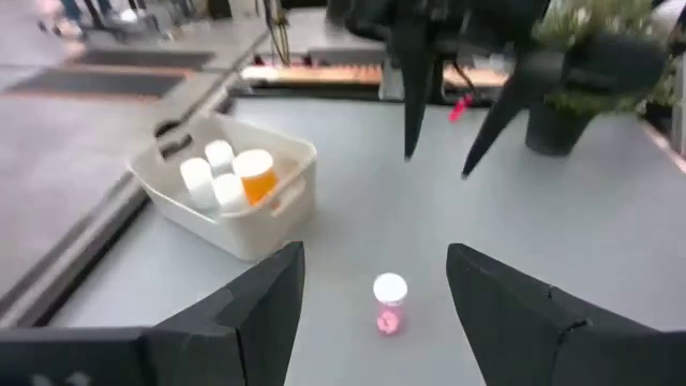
The sideways correction needed to align the end effector with the bushy green plant is 24 cm to the right.
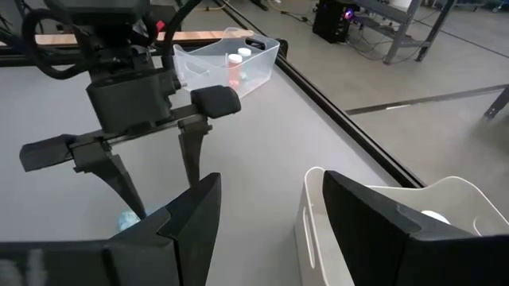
The sideways correction needed to align the end effector with the white bin at pixel [451, 198] is 21 cm to the right.
